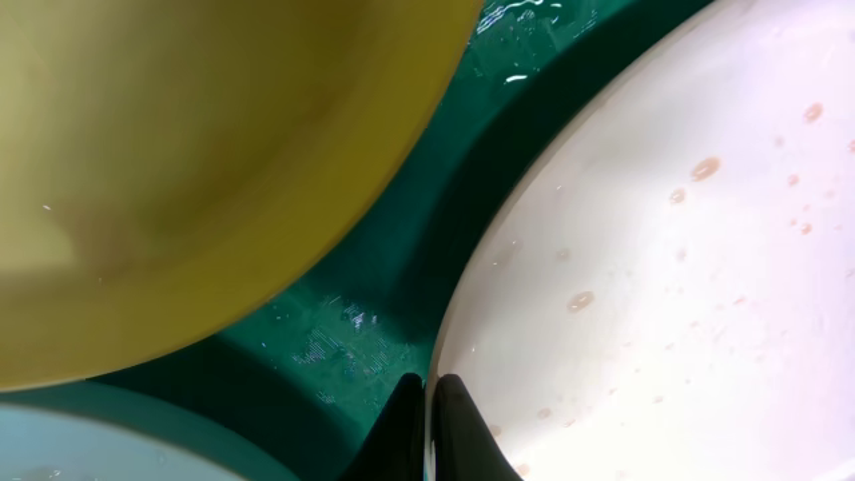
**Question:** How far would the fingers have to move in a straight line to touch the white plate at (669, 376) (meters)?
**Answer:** 0.069 m.

